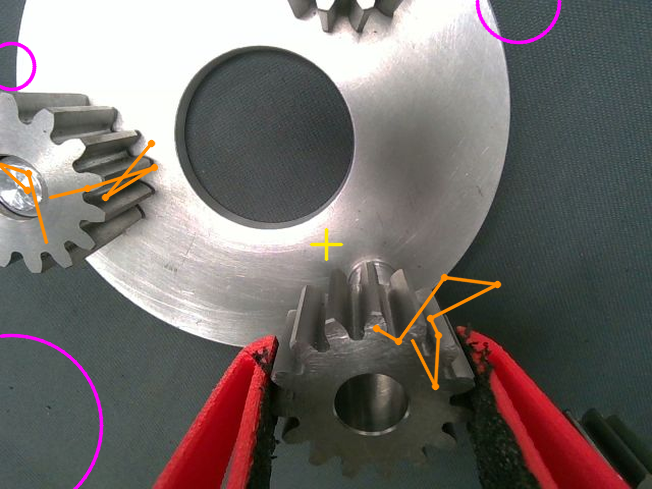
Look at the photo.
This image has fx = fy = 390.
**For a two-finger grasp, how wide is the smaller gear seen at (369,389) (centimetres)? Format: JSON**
{"result_cm": 3.8}

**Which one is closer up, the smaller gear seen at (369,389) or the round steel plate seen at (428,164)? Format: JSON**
{"result": "smaller gear"}

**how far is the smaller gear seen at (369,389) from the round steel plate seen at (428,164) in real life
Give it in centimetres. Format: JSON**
{"result_cm": 6.4}

